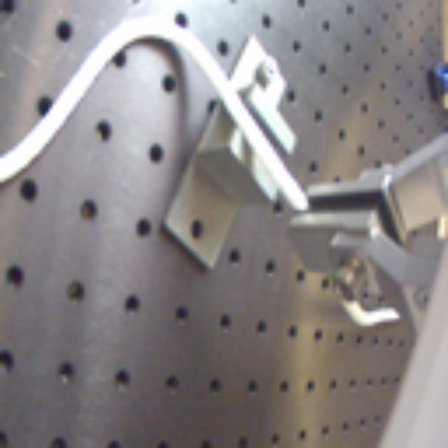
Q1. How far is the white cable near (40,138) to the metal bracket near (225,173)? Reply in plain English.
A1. My estimate is 7.8 cm.

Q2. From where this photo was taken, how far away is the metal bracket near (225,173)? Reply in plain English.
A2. I'd say 15.9 cm.

